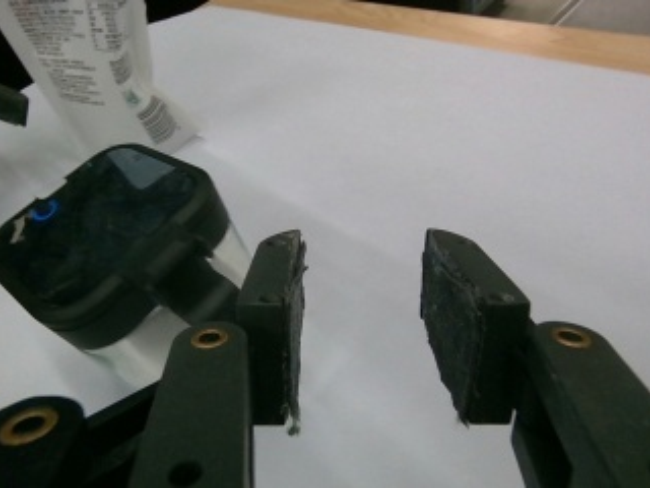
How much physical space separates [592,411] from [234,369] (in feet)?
0.155

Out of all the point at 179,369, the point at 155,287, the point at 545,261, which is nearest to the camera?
the point at 179,369

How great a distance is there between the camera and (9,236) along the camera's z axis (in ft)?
0.531

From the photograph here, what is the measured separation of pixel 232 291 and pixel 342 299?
0.086 metres

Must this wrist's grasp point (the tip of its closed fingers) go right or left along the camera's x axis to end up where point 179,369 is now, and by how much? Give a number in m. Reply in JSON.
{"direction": "left", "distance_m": 0.031}

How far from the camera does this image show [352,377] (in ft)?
0.630

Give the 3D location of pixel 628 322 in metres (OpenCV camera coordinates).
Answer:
(0.126, 0.032, 0.181)

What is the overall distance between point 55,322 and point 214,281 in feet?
0.163

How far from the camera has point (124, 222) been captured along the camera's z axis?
6.01 inches

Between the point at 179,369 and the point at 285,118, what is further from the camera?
the point at 285,118

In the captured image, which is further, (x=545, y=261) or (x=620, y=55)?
(x=620, y=55)

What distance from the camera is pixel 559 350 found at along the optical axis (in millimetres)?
66

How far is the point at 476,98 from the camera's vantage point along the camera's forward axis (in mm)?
302

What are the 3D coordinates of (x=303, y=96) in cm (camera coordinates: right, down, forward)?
(-1.7, -11.7, 35.0)

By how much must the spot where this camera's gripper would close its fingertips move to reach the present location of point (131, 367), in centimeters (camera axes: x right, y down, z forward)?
(-7.8, 3.7, 4.4)

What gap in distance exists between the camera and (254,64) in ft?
1.332

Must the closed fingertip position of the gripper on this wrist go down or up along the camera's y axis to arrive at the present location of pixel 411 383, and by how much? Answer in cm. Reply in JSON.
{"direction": "down", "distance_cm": 5.2}

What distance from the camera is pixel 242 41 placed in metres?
0.443

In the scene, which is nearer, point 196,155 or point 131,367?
point 131,367

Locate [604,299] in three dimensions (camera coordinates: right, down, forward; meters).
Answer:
(0.121, 0.024, 0.190)

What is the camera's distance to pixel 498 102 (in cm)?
29.5

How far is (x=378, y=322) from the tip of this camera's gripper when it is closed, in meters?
0.100

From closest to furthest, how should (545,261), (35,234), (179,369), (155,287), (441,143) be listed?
1. (179,369)
2. (155,287)
3. (35,234)
4. (545,261)
5. (441,143)

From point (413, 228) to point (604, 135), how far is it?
129 millimetres

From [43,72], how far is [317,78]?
0.194 metres

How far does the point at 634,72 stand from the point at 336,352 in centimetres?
30.0

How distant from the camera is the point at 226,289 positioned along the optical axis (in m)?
0.142
